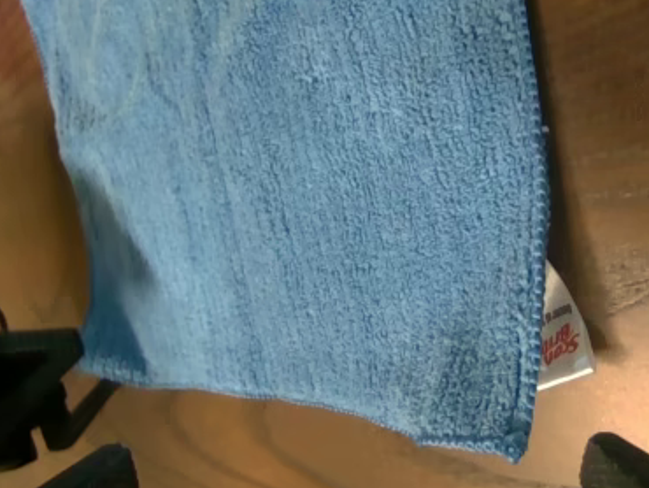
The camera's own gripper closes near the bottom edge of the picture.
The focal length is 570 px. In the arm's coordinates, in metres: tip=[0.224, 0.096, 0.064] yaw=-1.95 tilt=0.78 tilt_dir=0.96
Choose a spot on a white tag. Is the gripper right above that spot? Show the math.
White tag: pixel (569, 353)
Spot straight below the gripper: (545, 357)
Offset right in the picture ≈ 0.004 m
Offset up in the picture ≈ 0.001 m
Picture right, in the arm's axes = (cos(yaw), sin(yaw)) = (cos(-1.95), sin(-1.95)) = (-0.370, -0.929)
Picture up, in the arm's axes = (-sin(yaw), cos(yaw)) = (0.929, -0.370)
Move = offset right × picture right + offset up × picture up = 0.004 × (-0.370, -0.929) + 0.001 × (0.929, -0.370) = (-0.001, -0.004) m
Target = tip + move = (0.224, 0.096) + (-0.001, -0.004) = (0.223, 0.092) m
Length of the move = √((-0.001)² + (-0.004)²) = 0.004 m
Lined up (within 0.02 m)? 0.004 < 0.02, so yes
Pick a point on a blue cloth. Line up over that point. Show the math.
Blue cloth: pixel (295, 99)
Spot straight below the gripper: (545, 357)
Offset right in the picture ≈ -0.099 m
Offset up in the picture ≈ 0.065 m
Picture right, in the arm's axes = (cos(yaw), sin(yaw)) = (cos(-1.95), sin(-1.95)) = (-0.370, -0.929)
Picture up, in the arm's axes = (-sin(yaw), cos(yaw)) = (0.929, -0.370)
Move = offset right × picture right + offset up × picture up = -0.099 × (-0.370, -0.929) + 0.065 × (0.929, -0.370) = (0.097, 0.068) m
Target = tip + move = (0.224, 0.096) + (0.097, 0.068) = (0.321, 0.164) m
Length of the move = √(0.097² + 0.068²) = 0.118 m
Lined up before the move (within 0.02 m)? 0.118 ≥ 0.02, so no
